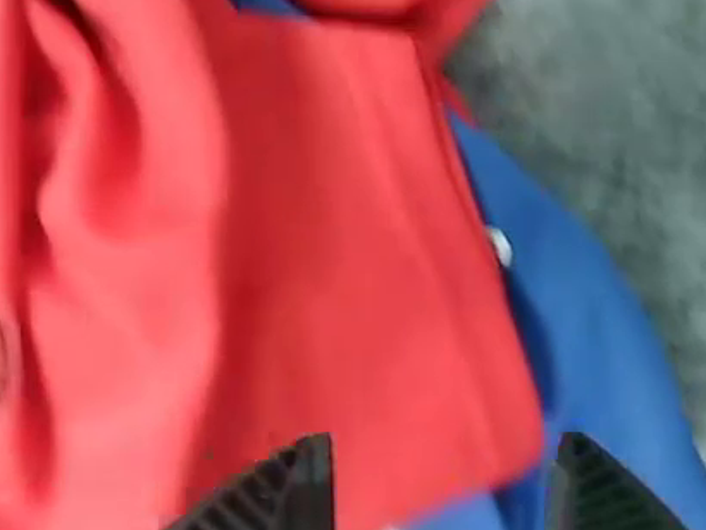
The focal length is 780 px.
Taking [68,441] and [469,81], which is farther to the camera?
[469,81]

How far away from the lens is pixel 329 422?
0.159m

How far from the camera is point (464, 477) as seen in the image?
6.69 inches

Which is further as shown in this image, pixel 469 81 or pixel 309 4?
pixel 469 81

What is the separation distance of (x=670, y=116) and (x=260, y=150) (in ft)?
0.385

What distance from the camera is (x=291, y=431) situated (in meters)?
0.154

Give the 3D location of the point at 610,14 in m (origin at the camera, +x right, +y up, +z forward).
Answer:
(0.069, 0.066, 0.211)

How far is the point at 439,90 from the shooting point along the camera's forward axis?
0.183 m

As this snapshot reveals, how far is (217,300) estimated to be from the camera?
5.13 inches

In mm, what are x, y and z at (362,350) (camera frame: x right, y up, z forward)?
(2, -18, 163)

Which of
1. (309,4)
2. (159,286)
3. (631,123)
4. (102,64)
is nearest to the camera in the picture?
(159,286)

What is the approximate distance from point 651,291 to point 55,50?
16.1 centimetres

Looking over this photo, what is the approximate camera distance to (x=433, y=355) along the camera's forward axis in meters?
0.168

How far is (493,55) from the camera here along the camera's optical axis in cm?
21.8

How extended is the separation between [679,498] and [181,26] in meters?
0.149

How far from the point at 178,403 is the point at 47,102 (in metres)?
0.066

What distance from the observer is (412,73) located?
17.2cm

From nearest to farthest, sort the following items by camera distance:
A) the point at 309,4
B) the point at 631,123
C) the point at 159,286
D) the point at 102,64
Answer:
the point at 159,286 < the point at 102,64 < the point at 309,4 < the point at 631,123

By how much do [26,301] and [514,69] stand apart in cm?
14.1

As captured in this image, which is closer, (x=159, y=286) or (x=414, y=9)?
(x=159, y=286)

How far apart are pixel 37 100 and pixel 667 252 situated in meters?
0.162

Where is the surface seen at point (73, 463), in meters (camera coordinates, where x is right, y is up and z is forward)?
(-0.051, -0.036, 0.141)

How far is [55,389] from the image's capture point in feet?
0.478
